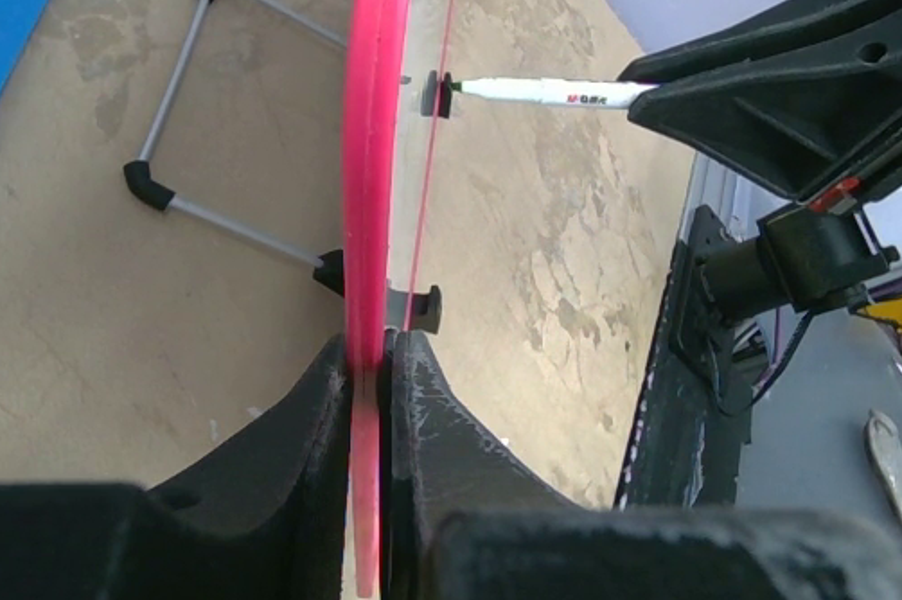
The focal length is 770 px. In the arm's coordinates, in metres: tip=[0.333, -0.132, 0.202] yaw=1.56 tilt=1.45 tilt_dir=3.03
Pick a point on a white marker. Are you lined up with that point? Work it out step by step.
White marker: pixel (577, 94)
Where the gripper would land, going straight down: (56, 515)
Gap right in the picture ≈ 0.100 m
Gap up in the picture ≈ 0.136 m
Picture right, in the arm's axes = (cos(yaw), sin(yaw)) = (cos(1.56), sin(1.56)) = (0.011, 1.000)
Picture up, in the arm's axes = (-sin(yaw), cos(yaw)) = (-1.000, 0.011)
Move = gap right × picture right + gap up × picture up = 0.100 × (0.011, 1.000) + 0.136 × (-1.000, 0.011) = (-0.135, 0.101) m
Goal = tip + move = (0.333, -0.132) + (-0.135, 0.101) = (0.198, -0.031) m
Distance to move = √((-0.135)² + 0.101²) = 0.169 m
Lined up (within 0.02 m)? 0.169 ≥ 0.02, so no
